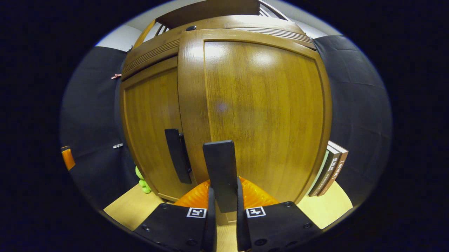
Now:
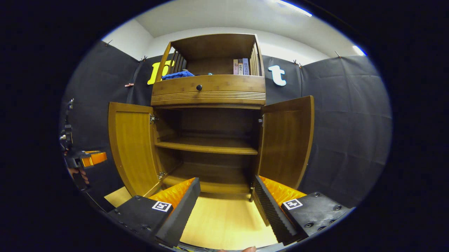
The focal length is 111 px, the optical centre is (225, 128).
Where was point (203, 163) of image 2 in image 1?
hidden
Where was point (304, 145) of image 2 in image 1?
moved
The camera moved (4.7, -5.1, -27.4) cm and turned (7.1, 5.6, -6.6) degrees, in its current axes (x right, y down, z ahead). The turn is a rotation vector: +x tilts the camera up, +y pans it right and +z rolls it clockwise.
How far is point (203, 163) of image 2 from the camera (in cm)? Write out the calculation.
Match in image 1: hidden, so can't triangulate
Depth by eye ≈ 90.3 cm
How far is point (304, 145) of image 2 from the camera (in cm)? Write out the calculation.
Match in image 1: it moved, so can't triangulate
Depth by eye ≈ 19.4 cm
